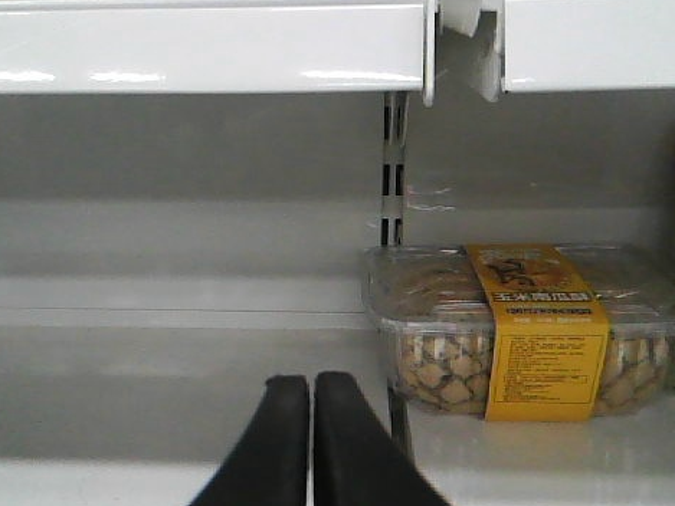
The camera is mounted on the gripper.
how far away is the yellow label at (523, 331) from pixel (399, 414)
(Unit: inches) Approx. 4.8 inches
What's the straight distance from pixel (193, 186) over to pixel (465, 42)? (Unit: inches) Approx. 15.8 inches
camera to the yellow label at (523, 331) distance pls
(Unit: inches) Approx. 18.8 inches
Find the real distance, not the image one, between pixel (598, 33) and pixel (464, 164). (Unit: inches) Approx. 15.7 inches
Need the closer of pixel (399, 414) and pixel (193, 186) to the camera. Pixel (399, 414)
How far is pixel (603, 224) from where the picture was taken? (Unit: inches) Approx. 24.4 inches
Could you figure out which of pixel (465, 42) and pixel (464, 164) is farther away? Pixel (464, 164)
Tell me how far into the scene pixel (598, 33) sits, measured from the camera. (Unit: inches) Approx. 8.4 inches
